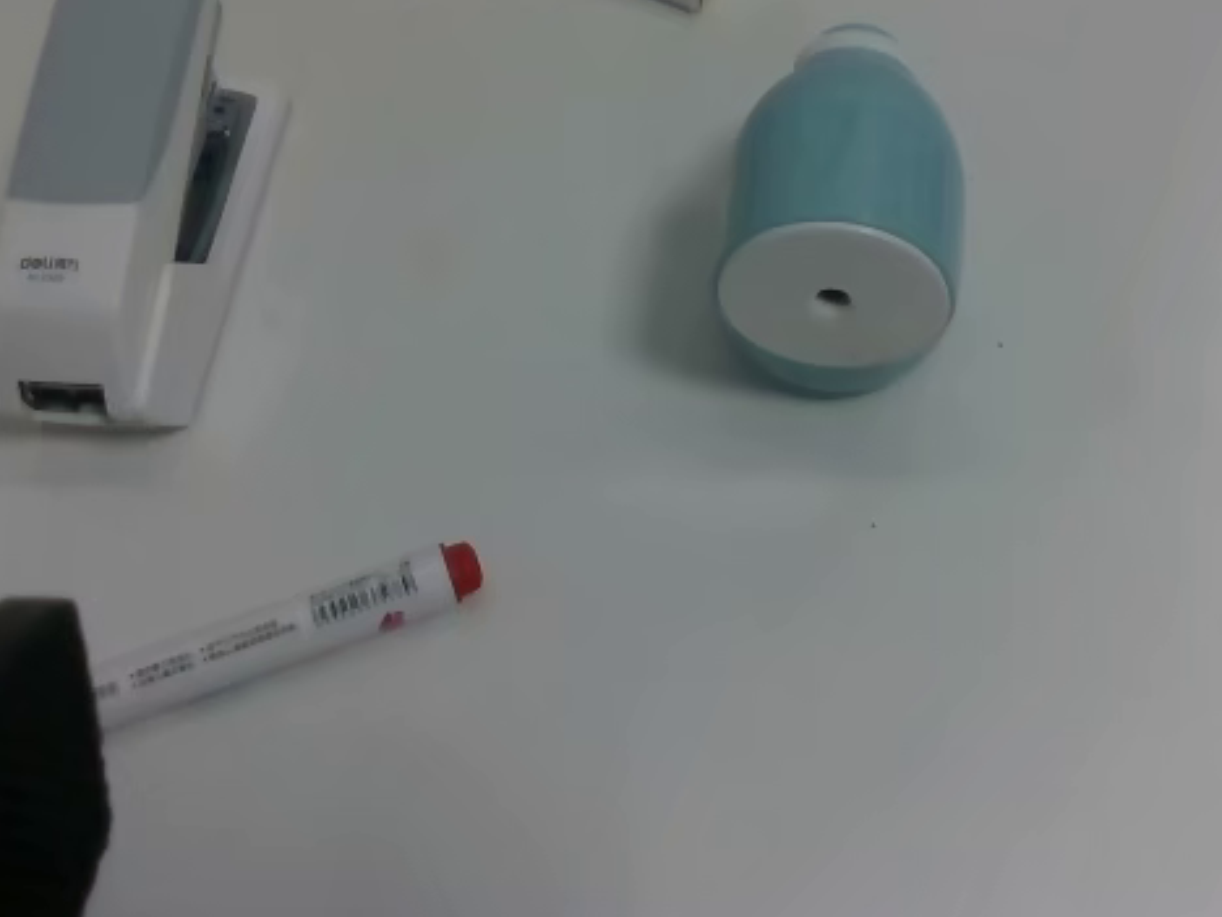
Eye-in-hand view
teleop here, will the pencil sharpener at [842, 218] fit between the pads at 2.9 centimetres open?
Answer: No
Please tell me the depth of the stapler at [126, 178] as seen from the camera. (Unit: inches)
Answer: It's roughly 15.9 inches from the lens.
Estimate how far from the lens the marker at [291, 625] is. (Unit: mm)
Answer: Maybe 396 millimetres.
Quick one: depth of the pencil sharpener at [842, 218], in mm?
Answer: It's roughly 374 millimetres from the lens.
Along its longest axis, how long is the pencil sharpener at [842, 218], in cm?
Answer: It measures roughly 10.2 centimetres.
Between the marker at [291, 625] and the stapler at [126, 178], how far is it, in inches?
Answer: About 4.7 inches.
